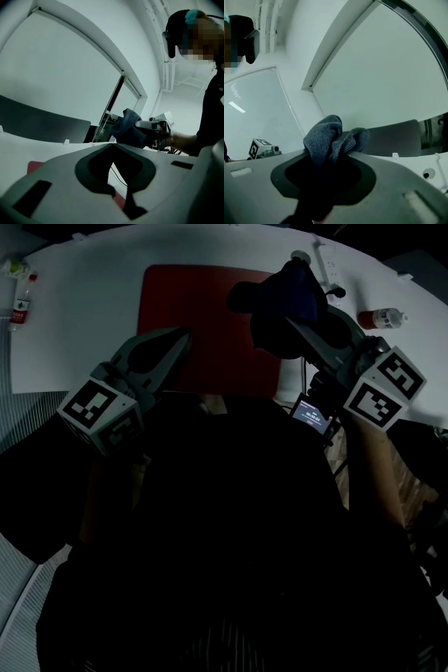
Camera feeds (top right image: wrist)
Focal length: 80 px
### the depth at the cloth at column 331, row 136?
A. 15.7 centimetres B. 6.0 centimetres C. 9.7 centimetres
C

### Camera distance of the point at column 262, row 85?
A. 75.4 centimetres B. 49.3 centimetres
A

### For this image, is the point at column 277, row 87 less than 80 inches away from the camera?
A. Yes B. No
A

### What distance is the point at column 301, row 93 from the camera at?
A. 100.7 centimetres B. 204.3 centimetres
A

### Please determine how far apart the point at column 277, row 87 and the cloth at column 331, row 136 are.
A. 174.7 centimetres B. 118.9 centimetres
B

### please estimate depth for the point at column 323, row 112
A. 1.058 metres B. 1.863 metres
A

